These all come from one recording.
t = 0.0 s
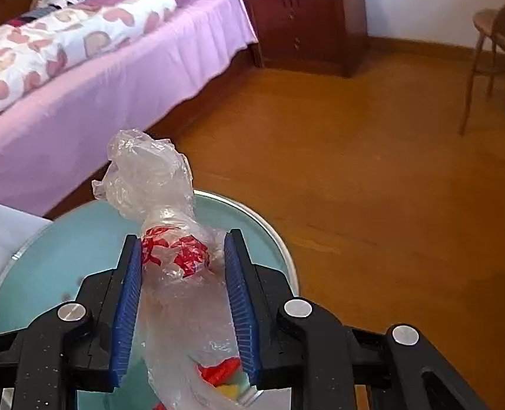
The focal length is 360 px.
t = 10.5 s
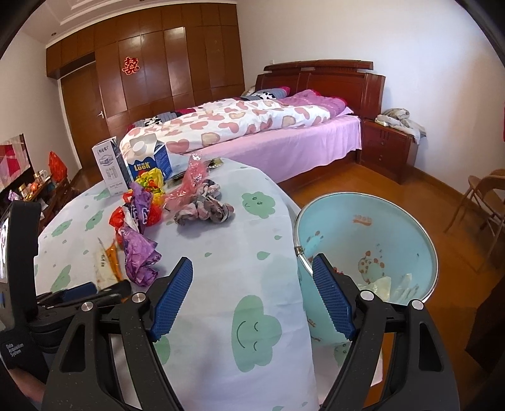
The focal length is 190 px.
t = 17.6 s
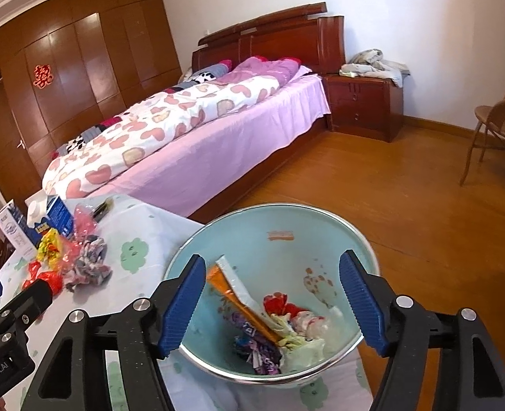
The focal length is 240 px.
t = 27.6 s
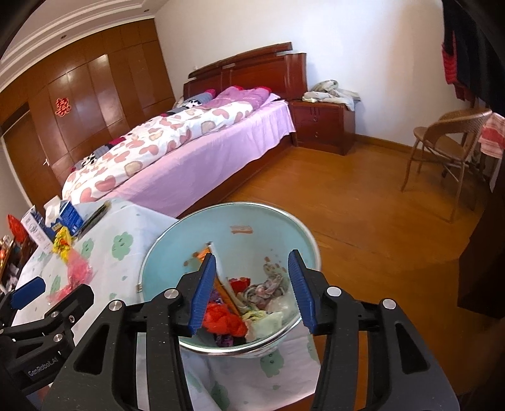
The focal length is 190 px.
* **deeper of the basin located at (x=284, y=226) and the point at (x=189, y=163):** The point at (x=189, y=163)
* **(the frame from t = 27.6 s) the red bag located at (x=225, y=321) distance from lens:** 24.9 centimetres
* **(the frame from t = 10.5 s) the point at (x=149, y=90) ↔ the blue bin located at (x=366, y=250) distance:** 356.0 centimetres
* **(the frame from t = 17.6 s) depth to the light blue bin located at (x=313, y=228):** 30.1 centimetres
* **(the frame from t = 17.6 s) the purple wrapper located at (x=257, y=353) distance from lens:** 24.9 centimetres
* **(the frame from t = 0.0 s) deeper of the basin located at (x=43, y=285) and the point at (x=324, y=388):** The basin located at (x=43, y=285)
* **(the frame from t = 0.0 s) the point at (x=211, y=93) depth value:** 162.7 centimetres
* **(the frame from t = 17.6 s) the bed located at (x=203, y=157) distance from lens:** 113.7 centimetres
